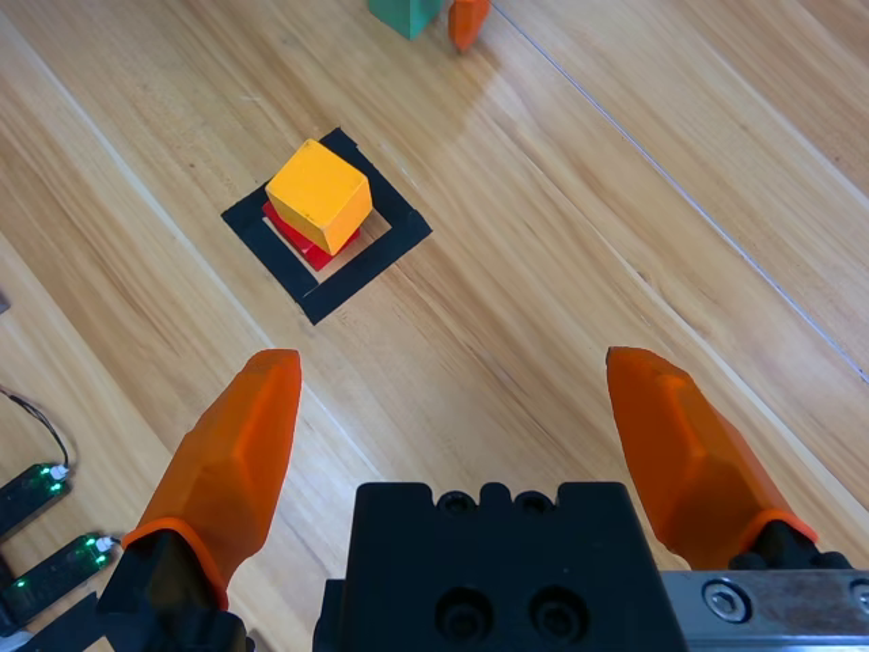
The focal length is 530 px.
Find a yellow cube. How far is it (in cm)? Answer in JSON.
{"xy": [318, 193], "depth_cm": 28.1}
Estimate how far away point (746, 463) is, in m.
0.097
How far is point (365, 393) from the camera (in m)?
0.342
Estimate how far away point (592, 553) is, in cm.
7.2
